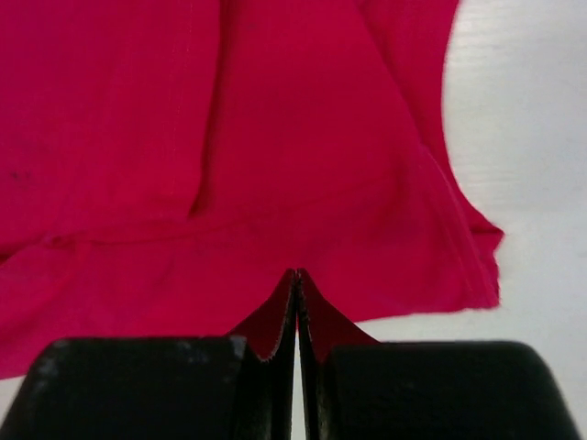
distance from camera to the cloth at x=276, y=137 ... 179 millimeters.
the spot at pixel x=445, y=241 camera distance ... 190 millimeters.
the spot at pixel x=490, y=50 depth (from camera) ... 162 millimeters.
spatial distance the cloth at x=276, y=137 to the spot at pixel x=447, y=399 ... 162 millimeters.
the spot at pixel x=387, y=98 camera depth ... 168 millimeters.
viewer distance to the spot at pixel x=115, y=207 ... 197 millimeters.
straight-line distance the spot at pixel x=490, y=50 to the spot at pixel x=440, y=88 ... 27 millimeters.
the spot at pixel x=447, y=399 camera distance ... 30 millimeters.
